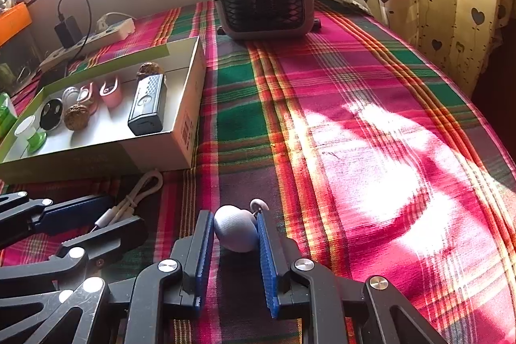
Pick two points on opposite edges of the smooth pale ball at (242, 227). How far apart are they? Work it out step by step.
True span ≈ 2.2 cm
Endpoints: (238, 207), (248, 252)
Span in the image = √((248 − 238)² + (252 − 207)²) = 46 px
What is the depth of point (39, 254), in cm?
13.6
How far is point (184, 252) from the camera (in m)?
0.09
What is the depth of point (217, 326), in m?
0.10
